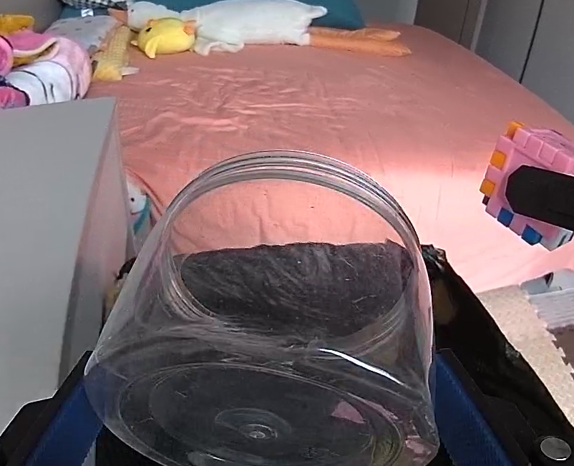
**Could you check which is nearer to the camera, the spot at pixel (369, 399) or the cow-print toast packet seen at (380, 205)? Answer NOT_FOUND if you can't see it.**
NOT_FOUND

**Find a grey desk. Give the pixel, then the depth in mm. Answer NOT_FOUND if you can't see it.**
(16, 223), 274 millimetres

